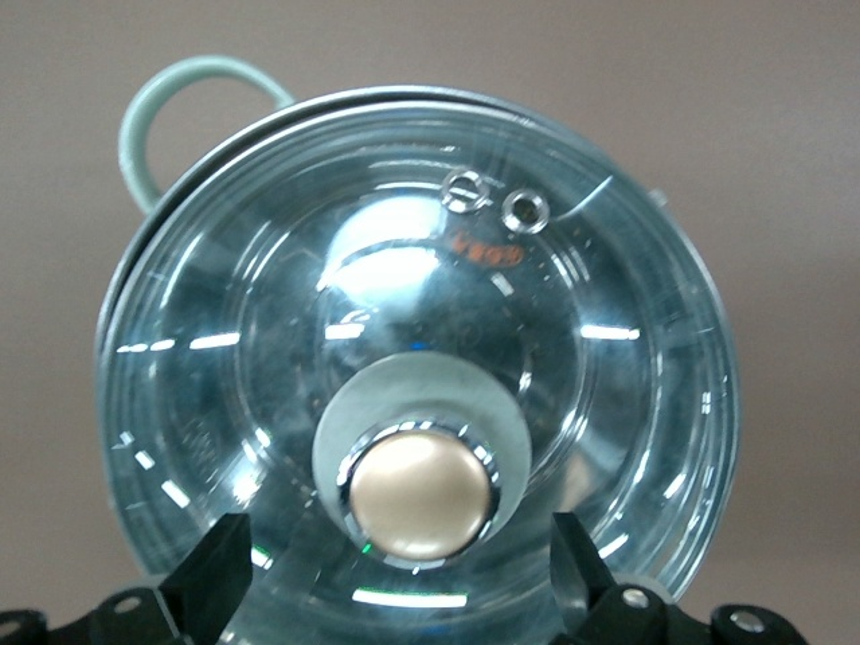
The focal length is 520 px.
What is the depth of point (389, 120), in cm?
18.2
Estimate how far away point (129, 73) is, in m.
0.299
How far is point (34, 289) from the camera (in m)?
0.315
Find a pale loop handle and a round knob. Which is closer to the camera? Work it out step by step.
Pale loop handle: at (136, 128), depth ≈ 19.2 cm
Round knob: at (419, 487), depth ≈ 13.9 cm
Comparison: 13.9 < 19.2
Closer: round knob
